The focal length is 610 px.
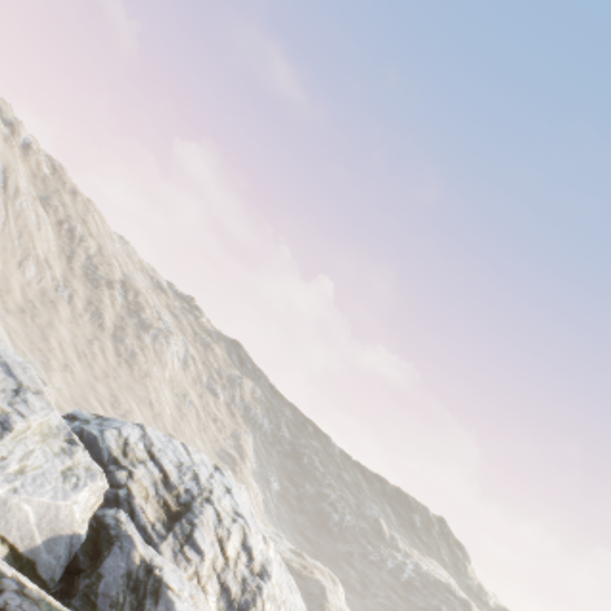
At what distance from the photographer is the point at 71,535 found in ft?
50.8

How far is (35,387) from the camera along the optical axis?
18.3m

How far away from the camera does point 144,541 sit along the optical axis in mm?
18862

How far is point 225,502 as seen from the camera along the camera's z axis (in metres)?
25.7

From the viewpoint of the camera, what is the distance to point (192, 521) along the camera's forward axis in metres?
21.4

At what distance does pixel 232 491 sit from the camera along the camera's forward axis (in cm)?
2759

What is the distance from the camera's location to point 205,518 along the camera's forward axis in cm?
2237

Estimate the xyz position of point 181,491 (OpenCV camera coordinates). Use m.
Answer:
(-4.72, 7.33, 23.13)

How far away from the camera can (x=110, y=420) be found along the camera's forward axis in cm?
2398

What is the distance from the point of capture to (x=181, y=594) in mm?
16280
